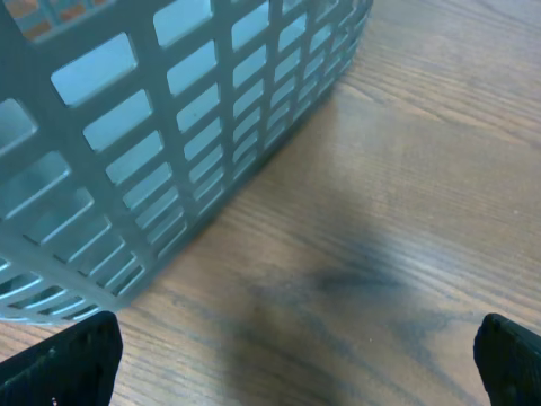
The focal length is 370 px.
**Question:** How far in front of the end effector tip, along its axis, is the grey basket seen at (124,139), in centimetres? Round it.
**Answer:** 6 cm

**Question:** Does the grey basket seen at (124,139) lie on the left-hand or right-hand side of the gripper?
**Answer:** left

